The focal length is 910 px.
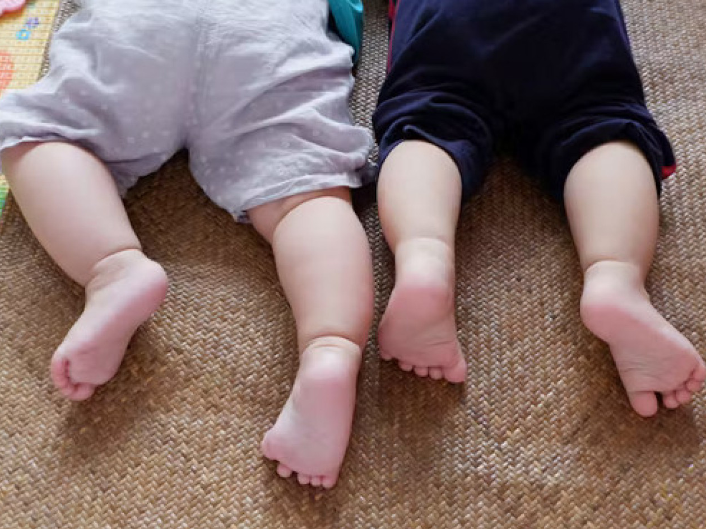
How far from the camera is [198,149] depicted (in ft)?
3.41

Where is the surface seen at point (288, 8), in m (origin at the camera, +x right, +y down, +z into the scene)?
(-0.07, -0.30, 1.04)

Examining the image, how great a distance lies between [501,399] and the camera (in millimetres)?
960

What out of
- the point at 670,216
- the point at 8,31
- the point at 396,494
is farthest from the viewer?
the point at 8,31

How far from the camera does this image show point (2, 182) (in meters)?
1.15

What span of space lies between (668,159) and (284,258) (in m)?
0.45

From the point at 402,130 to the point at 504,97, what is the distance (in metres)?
0.12

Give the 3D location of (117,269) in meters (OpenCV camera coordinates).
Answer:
(-0.24, 0.01, 0.93)

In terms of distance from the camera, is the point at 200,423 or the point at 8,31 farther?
the point at 8,31

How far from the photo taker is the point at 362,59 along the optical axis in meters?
1.24

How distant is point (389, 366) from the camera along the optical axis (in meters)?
0.98

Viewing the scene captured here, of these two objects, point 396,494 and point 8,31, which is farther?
point 8,31

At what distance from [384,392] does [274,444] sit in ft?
0.46

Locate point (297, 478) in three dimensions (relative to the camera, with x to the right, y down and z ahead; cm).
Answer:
(-5, 21, 90)

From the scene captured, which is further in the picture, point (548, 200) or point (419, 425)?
point (548, 200)

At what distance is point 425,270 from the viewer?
0.89 meters

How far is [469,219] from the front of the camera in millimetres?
1095

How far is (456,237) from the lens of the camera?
1075 millimetres

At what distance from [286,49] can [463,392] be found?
0.42 m

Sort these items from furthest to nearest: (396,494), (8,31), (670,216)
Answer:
(8,31) → (670,216) → (396,494)

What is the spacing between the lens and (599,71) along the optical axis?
3.30 feet

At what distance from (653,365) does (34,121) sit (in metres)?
0.70

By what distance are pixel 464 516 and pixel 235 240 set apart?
0.41m
